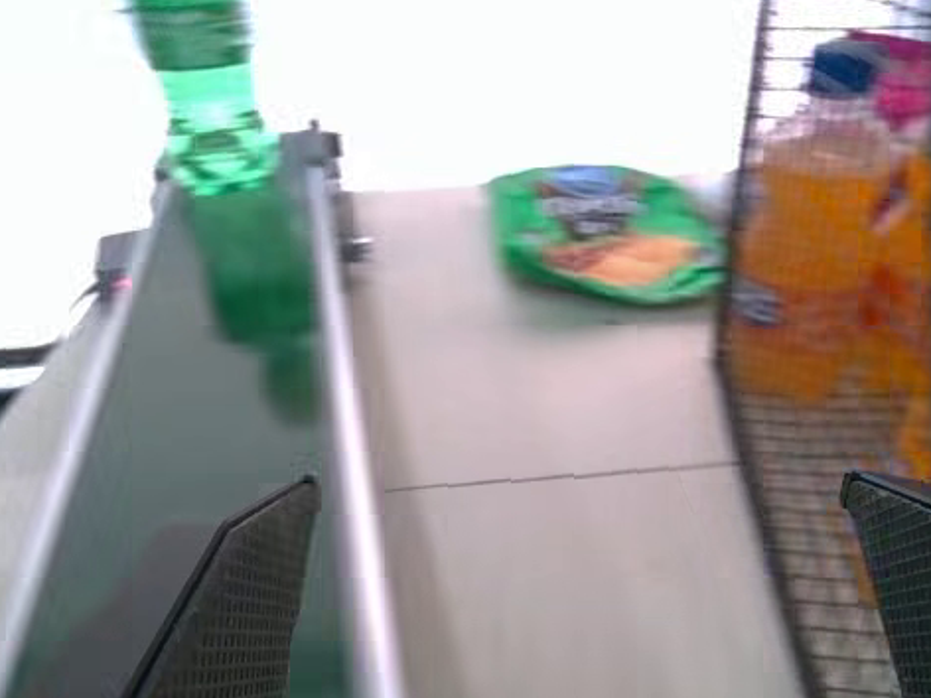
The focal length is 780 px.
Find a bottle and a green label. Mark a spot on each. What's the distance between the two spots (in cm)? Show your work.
Bottle: at (811, 261), depth ≈ 34.2 cm
Green label: at (184, 40), depth ≈ 43.6 cm
Gap in the image plane ≈ 34.8 cm
Depth gap = 43.6 - 34.2 = 9.4 cm
Straight-line distance = √(gap in the image plane² + depth gap²) = √(34.8² + 9.4²) = 36.0 cm
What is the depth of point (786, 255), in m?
0.349
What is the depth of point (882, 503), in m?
0.097
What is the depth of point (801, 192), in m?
0.331
